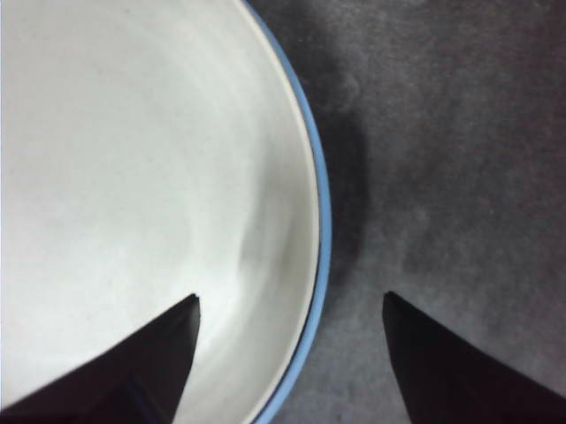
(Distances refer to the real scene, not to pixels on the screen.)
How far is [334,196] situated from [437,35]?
0.206 ft

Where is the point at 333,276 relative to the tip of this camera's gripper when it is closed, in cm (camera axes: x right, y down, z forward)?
(1.5, -0.6, 2.0)

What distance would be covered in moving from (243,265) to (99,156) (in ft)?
0.230

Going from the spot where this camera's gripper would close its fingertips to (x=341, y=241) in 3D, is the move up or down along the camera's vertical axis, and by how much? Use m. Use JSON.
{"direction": "up", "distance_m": 0.019}

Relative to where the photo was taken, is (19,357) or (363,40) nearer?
(363,40)

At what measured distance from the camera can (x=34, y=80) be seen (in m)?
0.156

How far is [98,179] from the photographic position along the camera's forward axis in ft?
0.509

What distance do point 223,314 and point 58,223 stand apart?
75mm

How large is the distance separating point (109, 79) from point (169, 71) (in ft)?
0.080

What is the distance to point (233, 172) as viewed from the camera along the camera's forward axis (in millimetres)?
146

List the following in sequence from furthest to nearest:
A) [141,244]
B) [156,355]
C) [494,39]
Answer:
[141,244]
[494,39]
[156,355]

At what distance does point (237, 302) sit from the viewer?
0.491ft

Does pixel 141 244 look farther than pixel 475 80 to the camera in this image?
Yes

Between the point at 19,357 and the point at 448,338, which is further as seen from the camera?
the point at 19,357

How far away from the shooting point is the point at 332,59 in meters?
0.138

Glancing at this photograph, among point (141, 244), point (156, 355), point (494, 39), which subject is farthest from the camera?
point (141, 244)

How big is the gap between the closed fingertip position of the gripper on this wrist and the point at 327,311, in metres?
0.026

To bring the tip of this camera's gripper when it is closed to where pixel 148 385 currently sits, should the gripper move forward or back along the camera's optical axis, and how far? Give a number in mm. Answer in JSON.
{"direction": "back", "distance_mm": 35}

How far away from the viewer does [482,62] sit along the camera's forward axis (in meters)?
0.131

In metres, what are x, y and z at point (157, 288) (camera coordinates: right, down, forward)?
(-0.051, 0.030, 0.154)

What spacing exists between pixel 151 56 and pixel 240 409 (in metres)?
0.131

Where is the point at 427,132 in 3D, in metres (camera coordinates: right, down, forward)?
(0.046, -0.027, 0.135)

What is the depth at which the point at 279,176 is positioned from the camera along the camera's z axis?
142 millimetres

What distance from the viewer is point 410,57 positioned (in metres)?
0.134

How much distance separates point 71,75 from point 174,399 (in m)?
0.125

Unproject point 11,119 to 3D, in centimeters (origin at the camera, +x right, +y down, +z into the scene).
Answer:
(-11.0, -3.6, 15.7)

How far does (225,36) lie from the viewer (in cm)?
13.3
